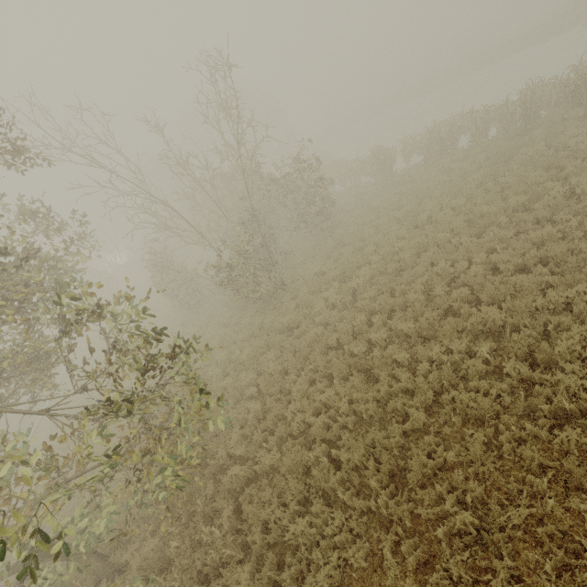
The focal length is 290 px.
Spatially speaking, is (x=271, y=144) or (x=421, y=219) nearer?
(x=421, y=219)

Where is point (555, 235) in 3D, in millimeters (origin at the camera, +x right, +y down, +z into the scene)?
(7967, -1772, 8930)

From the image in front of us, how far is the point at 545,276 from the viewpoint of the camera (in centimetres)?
745

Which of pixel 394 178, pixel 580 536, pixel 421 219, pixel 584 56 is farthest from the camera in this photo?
pixel 584 56

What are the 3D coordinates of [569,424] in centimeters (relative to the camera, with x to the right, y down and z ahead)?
(497, 236, 529)

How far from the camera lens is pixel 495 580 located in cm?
395

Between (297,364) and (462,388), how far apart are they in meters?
4.98

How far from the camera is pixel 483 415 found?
5941 millimetres

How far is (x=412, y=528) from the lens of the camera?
5.27 metres

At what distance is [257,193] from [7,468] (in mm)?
20240

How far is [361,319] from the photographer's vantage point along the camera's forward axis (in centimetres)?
980

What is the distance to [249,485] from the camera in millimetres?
7594

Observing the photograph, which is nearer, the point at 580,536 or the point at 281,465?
the point at 580,536

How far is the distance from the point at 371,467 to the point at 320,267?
32.1 ft

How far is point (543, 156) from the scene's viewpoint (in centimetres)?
1260

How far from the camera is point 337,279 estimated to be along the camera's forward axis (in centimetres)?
1323

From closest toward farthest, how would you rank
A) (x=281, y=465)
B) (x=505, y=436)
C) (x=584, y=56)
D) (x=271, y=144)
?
(x=505, y=436)
(x=281, y=465)
(x=584, y=56)
(x=271, y=144)

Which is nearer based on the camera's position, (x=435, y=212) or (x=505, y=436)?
(x=505, y=436)

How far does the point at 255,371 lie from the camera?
10.9 m

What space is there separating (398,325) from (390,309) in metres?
1.35
